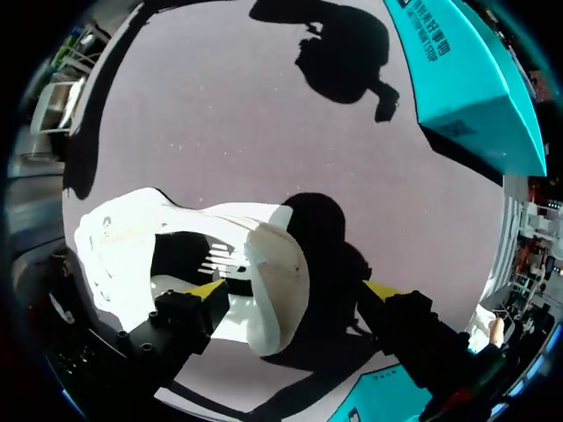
Input: how far away is the surface at (325,212) from the camera in this shot
Output: 18.2cm
Input: distance from camera to the surface at (264,130)?
Output: 16.6cm
Input: Which is at less depth: the surface at (333,156) or the surface at (218,226)?
Output: the surface at (218,226)
